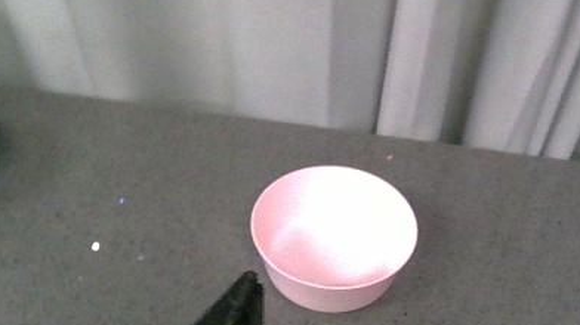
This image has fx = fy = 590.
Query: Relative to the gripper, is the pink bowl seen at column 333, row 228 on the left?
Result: yes
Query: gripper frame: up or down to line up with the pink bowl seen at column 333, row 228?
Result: down
